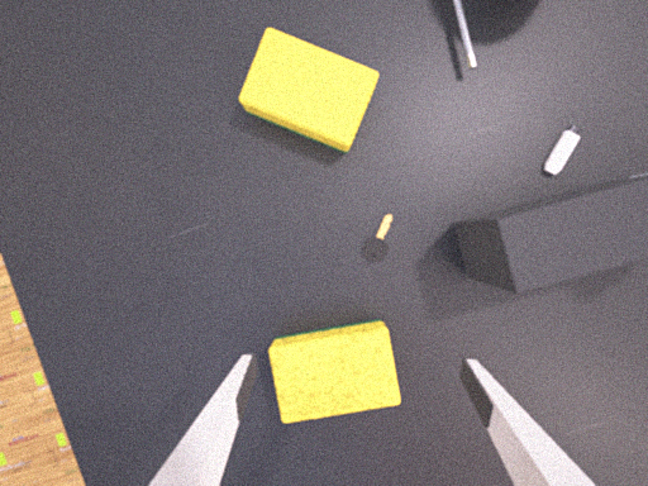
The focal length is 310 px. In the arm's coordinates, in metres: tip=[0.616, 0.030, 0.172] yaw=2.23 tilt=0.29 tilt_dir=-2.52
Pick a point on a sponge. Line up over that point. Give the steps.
Sponge: at (334, 371)
Going straight down, the gripper lands at: (343, 294)
Offset right in the picture: about -0.007 m
Offset up in the picture: about -0.055 m
Picture right, in the arm's axes = (cos(yaw), sin(yaw)) = (cos(2.23), sin(2.23)) = (-0.612, 0.790)
Picture up, in the arm's axes = (-sin(yaw), cos(yaw)) = (-0.790, -0.612)
Move = offset right * picture right + offset up * picture up = -0.007 * (-0.612, 0.790) + (-0.055) * (-0.790, -0.612) = (0.048, 0.028) m
New position = tip + move = (0.616, 0.030) + (0.048, 0.028) = (0.664, 0.058) m
Distance to move = sqrt(0.048^2 + 0.028^2) = 0.056 m
Lined up before moving (within 0.02 m)? 0.056 >= 0.02, so no
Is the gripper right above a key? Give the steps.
Key: at (377, 242)
Going straight down, the gripper lands at: (343, 294)
Offset right in the picture: about 0.029 m
Offset up in the picture: about 0.046 m
Picture right, in the arm's axes = (cos(yaw), sin(yaw)) = (cos(2.23), sin(2.23)) = (-0.612, 0.790)
Picture up, in the arm's axes = (-sin(yaw), cos(yaw)) = (-0.790, -0.612)
Move = offset right * picture right + offset up * picture up = 0.029 * (-0.612, 0.790) + 0.046 * (-0.790, -0.612) = (-0.054, -0.005) m
New position = tip + move = (0.616, 0.030) + (-0.054, -0.005) = (0.562, 0.025) m
Distance to move = sqrt((-0.054)^2 + (-0.005)^2) = 0.054 m
Lined up (within 0.02 m)? 0.054 >= 0.02, so no
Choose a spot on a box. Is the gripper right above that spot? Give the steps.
Box: at (558, 236)
Going straight down, the gripper lands at: (343, 294)
Offset right in the picture: about 0.132 m
Offset up in the picture: about 0.052 m
Picture right, in the arm's axes = (cos(yaw), sin(yaw)) = (cos(2.23), sin(2.23)) = (-0.612, 0.790)
Picture up, in the arm's axes = (-sin(yaw), cos(yaw)) = (-0.790, -0.612)
Move = offset right * picture right + offset up * picture up = 0.132 * (-0.612, 0.790) + 0.052 * (-0.790, -0.612) = (-0.122, 0.072) m
New position = tip + move = (0.616, 0.030) + (-0.122, 0.072) = (0.494, 0.102) m
Distance to move = sqrt((-0.122)^2 + 0.072^2) = 0.142 m
Lined up (within 0.02 m)? 0.142 >= 0.02, so no
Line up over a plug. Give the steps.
Plug: at (562, 151)
Going straight down, the gripper lands at: (343, 294)
Offset right in the picture: about 0.180 m
Offset up in the picture: about 0.121 m
Picture right, in the arm's axes = (cos(yaw), sin(yaw)) = (cos(2.23), sin(2.23)) = (-0.612, 0.790)
Picture up, in the arm's axes = (-sin(yaw), cos(yaw)) = (-0.790, -0.612)
Move = offset right * picture right + offset up * picture up = 0.180 * (-0.612, 0.790) + 0.121 * (-0.790, -0.612) = (-0.206, 0.068) m
New position = tip + move = (0.616, 0.030) + (-0.206, 0.068) = (0.410, 0.098) m
Distance to move = sqrt((-0.206)^2 + 0.068^2) = 0.217 m
Lined up before moving (within 0.02 m)? 0.217 >= 0.02, so no
